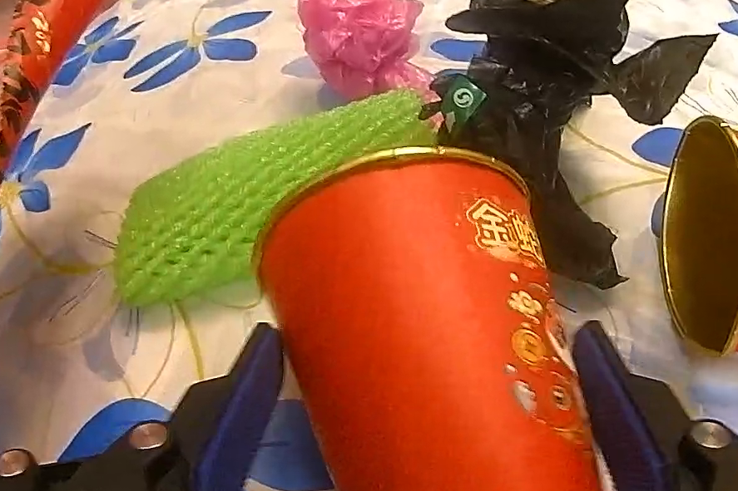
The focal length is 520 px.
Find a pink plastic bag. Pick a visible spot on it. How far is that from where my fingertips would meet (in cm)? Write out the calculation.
Where the fingertips would meet: pixel (430, 349), depth ≈ 12.9 cm
Pink plastic bag: pixel (360, 30), depth ≈ 21.5 cm
Ahead = object depth − fingertip depth = 21.5 − 12.9 = 8.6 cm
Right of the fingertips ≈ -3.0 cm
Down from the fingertips ≈ -11.4 cm
Distance = √(ahead² + right² + down²) = √(8.6² + (-3.0)² + (-11.4)²) = 14.6 cm
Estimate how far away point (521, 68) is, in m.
0.166
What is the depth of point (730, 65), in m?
0.282
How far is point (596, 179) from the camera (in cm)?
20.7
